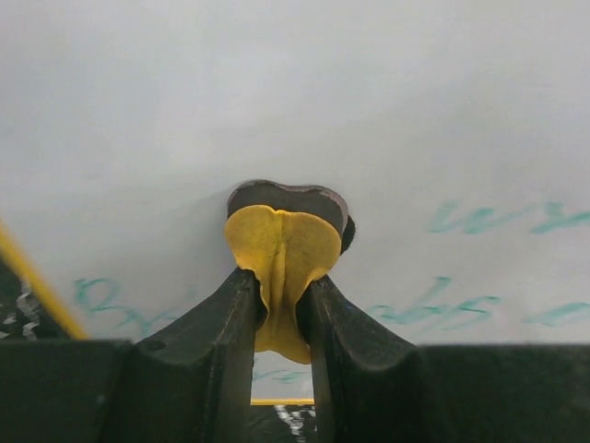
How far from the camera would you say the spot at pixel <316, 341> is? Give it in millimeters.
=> 110 millimeters
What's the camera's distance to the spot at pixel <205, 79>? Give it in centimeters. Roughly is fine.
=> 11 centimeters
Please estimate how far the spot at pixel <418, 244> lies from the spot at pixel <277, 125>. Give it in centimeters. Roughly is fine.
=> 7 centimeters
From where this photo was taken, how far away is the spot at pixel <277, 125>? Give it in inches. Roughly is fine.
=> 5 inches
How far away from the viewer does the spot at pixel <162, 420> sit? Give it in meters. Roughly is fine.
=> 0.05 meters
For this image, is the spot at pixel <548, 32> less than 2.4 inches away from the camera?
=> no
